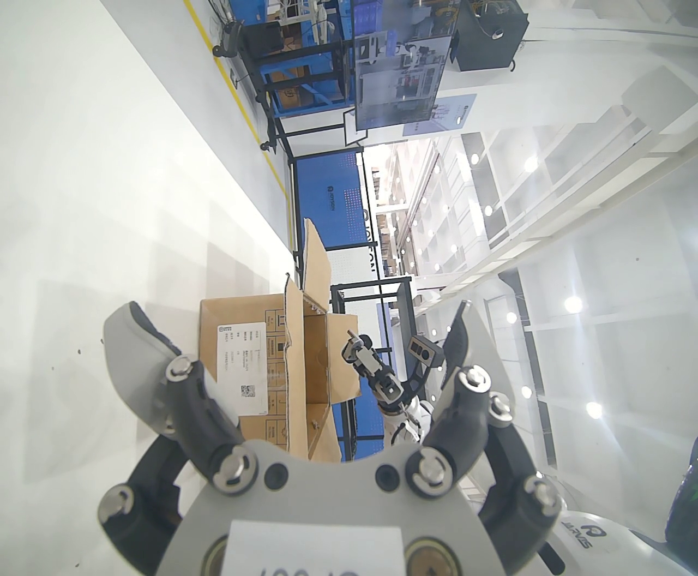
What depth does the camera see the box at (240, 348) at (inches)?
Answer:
14.4 inches.
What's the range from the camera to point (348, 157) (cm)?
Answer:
373.3 centimetres.
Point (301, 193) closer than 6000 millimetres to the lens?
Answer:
Yep.
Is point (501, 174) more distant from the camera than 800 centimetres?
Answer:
Nope.
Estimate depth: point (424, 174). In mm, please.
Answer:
5211 millimetres.
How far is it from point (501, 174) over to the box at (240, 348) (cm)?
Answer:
546.2 centimetres.
